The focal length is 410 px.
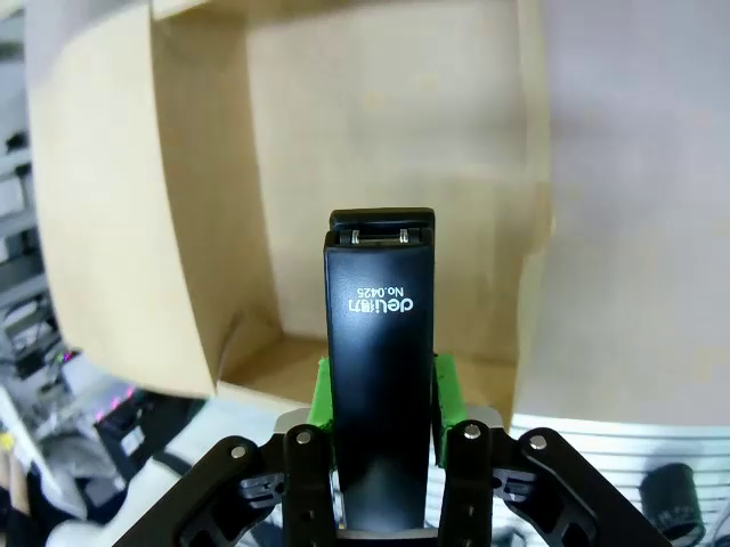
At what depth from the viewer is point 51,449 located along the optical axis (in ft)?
4.888

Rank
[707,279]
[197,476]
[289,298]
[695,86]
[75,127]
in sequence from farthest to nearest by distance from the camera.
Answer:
[289,298] > [75,127] > [707,279] > [695,86] > [197,476]

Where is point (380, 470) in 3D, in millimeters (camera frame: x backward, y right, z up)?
(-116, 5, -56)

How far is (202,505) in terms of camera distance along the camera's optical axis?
8.5cm

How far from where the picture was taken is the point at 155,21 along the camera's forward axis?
6.56 inches

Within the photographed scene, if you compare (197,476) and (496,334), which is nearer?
(197,476)

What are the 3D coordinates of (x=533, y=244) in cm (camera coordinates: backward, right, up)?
(-22.6, 9.8, 2.2)

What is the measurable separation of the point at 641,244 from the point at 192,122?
267 millimetres

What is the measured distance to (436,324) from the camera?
0.879ft

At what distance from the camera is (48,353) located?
1.451m

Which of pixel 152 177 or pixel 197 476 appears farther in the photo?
pixel 152 177

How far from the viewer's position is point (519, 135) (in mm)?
206

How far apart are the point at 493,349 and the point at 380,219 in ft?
0.587

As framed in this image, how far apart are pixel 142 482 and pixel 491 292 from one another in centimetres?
40.0

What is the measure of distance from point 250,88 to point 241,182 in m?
0.065

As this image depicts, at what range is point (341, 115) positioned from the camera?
0.238m

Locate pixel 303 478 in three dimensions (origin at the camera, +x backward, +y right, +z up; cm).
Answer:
(-9.4, -1.5, -4.8)

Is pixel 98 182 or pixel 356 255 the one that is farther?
pixel 98 182

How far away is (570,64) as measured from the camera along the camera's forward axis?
181 millimetres

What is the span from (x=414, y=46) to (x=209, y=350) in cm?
21.7

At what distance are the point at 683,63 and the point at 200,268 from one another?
0.303 metres

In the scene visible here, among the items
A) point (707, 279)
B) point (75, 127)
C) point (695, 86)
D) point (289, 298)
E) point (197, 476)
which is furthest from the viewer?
point (289, 298)

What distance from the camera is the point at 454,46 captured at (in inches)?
7.82
